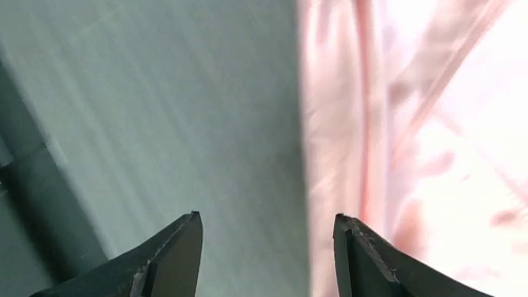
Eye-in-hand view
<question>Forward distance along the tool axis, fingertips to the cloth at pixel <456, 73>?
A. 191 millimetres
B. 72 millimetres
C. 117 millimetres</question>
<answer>C</answer>
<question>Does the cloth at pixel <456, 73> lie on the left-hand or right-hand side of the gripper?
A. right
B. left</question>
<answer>A</answer>
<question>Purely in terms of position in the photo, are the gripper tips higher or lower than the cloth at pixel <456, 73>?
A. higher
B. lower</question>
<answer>B</answer>
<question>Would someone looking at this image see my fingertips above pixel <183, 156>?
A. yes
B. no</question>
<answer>B</answer>
